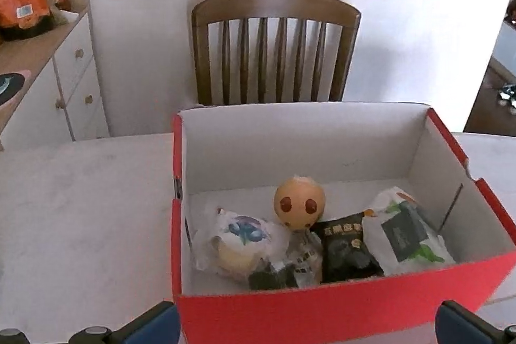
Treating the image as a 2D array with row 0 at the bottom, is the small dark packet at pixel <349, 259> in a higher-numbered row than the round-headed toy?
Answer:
no
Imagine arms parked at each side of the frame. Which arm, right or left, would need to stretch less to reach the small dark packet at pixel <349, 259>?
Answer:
right
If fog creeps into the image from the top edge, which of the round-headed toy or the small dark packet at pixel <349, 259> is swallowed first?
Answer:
the round-headed toy
